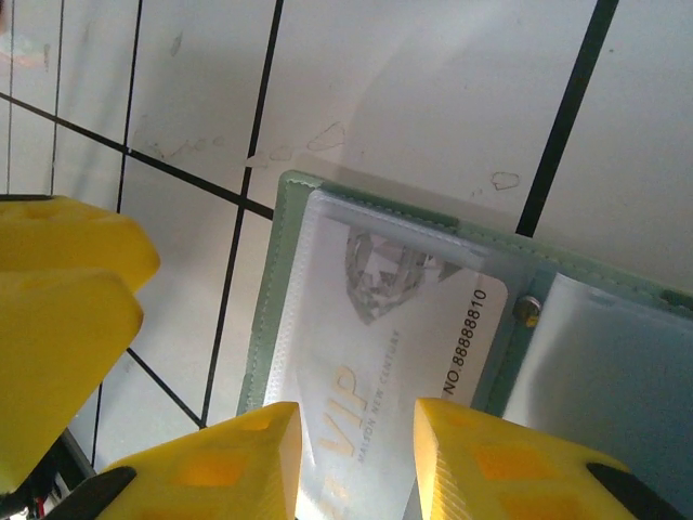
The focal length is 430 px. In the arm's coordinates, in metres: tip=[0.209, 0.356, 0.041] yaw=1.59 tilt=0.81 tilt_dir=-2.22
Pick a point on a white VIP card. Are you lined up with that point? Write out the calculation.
White VIP card: at (378, 315)
Spot straight below the gripper: (397, 403)
Offset right in the picture ≈ -0.005 m
Offset up in the picture ≈ 0.021 m
Picture right, in the arm's axes = (cos(yaw), sin(yaw)) = (cos(1.59), sin(1.59)) = (-0.019, 1.000)
Picture up, in the arm's axes = (-sin(yaw), cos(yaw)) = (-1.000, -0.019)
Move = offset right · picture right + offset up · picture up = -0.005 · (-0.019, 1.000) + 0.021 · (-1.000, -0.019) = (-0.021, -0.005) m
Target = tip + move = (0.209, 0.356) + (-0.021, -0.005) = (0.188, 0.351) m
Length of the move = √((-0.021)² + (-0.005)²) = 0.022 m
Lined up (within 0.02 m)? 0.022 ≥ 0.02, so no
